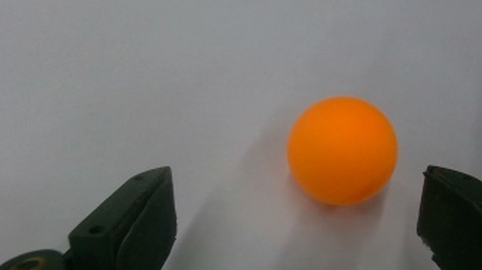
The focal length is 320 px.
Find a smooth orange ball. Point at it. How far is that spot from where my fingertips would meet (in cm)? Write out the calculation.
Where the fingertips would meet: pixel (291, 186), depth ≈ 11.4 cm
Smooth orange ball: pixel (343, 138), depth ≈ 10.4 cm
Forward = object depth − fingertip depth = 10.4 − 11.4 = -1.0 cm
Right of the fingertips ≈ 1.6 cm
Down from the fingertips ≈ -1.6 cm
Distance = √(forward² + right² + down²) = √((-1.0)² + 1.6² + (-1.6)²) = 2.5 cm
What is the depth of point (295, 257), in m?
0.118
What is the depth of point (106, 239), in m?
0.061
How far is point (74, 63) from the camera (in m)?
0.163
